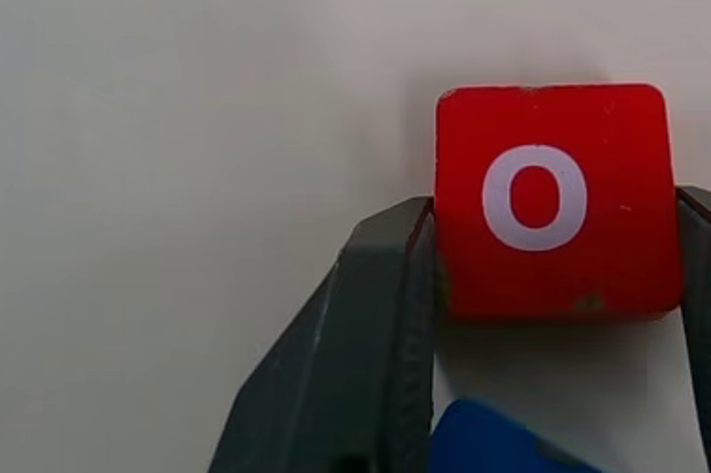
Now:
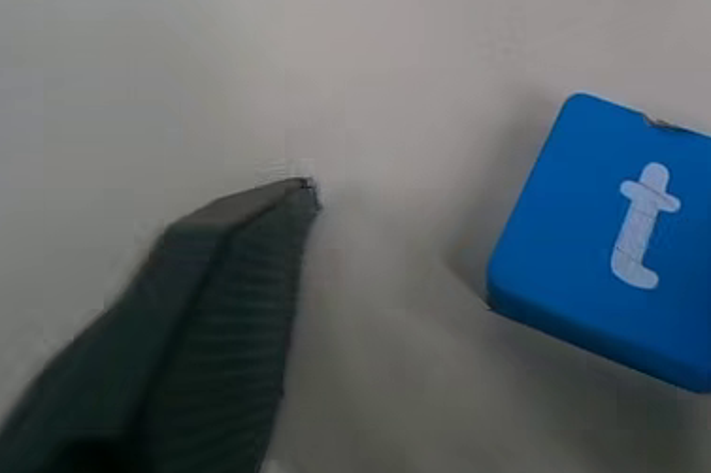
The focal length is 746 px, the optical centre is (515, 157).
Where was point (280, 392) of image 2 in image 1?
on the gripper
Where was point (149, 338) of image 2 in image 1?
on the gripper
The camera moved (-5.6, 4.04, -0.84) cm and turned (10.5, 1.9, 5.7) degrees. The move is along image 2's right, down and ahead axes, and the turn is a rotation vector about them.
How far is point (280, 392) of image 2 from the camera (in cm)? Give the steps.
Same point in image 1: it moves with the camera, so can't triangulate
Depth: about 8.5 cm
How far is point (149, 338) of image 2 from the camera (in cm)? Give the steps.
Same point in image 1: it moves with the camera, so can't triangulate
Depth: about 6.1 cm
